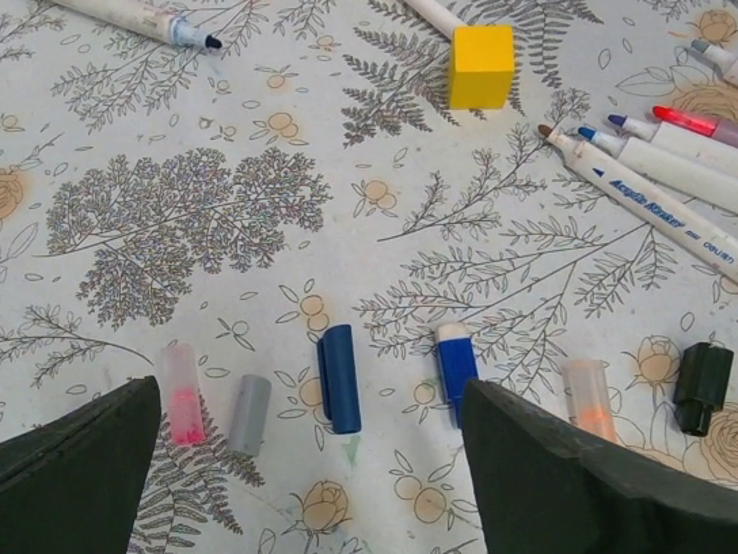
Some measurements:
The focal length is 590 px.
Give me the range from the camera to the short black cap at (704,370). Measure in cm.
Looks like 21.1 cm.
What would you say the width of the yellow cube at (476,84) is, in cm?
The yellow cube at (476,84): about 2.7 cm.
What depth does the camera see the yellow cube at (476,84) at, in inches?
10.1 in, roughly.
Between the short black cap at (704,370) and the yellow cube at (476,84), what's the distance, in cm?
Around 14.8 cm.
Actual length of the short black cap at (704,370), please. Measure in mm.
Roughly 34 mm at its longest.
